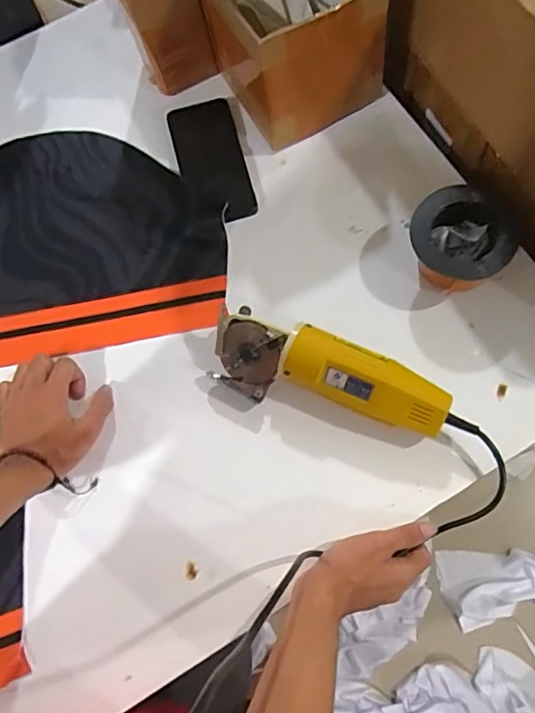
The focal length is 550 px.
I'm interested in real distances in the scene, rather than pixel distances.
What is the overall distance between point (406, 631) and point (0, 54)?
127.1 cm

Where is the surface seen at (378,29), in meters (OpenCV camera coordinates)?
(0.116, -0.337, 0.582)

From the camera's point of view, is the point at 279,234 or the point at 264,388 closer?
the point at 264,388

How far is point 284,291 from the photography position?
628 millimetres

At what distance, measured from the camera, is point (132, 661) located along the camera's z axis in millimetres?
522

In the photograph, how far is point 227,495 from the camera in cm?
57.0

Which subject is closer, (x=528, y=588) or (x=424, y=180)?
(x=424, y=180)

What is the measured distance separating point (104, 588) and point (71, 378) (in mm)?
219

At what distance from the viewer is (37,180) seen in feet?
2.359

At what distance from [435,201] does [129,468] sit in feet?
1.394

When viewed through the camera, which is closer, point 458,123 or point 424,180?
point 424,180

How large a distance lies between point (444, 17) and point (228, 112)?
27.2 centimetres

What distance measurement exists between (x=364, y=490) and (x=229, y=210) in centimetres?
35.8

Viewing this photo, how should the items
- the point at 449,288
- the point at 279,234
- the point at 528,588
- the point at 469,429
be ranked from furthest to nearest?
the point at 528,588
the point at 279,234
the point at 449,288
the point at 469,429

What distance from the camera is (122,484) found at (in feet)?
1.914

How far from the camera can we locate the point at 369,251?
0.630 m

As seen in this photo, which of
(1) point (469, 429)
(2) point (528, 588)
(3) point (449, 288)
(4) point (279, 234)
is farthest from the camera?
(2) point (528, 588)

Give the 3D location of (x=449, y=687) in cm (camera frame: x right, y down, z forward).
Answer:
(39.1, 71.2, 113.0)

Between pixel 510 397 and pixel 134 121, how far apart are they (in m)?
0.571

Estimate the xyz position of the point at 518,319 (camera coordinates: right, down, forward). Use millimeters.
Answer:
(272, -39, 582)

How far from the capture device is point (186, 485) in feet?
1.896

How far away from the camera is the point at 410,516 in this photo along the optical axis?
0.532 metres

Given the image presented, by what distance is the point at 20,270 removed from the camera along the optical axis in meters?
0.663
